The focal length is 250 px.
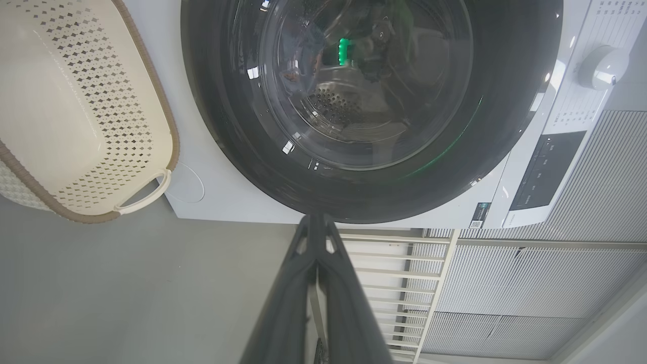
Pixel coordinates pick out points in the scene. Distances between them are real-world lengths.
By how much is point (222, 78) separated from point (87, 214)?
0.240 m

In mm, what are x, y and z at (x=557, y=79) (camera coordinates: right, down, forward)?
(313, -132, 310)

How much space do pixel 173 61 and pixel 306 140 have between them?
23.6 cm

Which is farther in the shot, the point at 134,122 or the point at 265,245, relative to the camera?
the point at 265,245

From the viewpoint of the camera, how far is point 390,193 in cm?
39.8

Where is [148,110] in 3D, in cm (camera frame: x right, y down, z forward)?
(-28.8, -11.1, 39.2)

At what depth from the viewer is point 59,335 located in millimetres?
334

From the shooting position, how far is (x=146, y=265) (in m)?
0.500

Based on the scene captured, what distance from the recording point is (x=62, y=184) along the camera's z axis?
0.346m

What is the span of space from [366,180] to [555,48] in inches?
11.07

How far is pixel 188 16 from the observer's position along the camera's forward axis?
0.973ft

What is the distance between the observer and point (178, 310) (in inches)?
23.21

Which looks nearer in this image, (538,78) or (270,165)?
(538,78)

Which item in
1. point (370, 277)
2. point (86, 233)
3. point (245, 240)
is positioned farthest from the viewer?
point (370, 277)

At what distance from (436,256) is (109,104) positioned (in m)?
1.715

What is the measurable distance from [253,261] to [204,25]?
0.916 meters

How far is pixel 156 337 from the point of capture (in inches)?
20.42

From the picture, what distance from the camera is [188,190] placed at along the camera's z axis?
19.92 inches

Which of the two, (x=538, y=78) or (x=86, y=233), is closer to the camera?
(x=538, y=78)

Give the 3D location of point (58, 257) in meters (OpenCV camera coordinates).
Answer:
(-0.394, 0.118, 0.340)

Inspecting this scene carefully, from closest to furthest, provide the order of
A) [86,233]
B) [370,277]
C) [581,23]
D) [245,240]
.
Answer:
[581,23] → [86,233] → [245,240] → [370,277]

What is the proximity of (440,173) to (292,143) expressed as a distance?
238 mm

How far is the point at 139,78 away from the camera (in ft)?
1.200
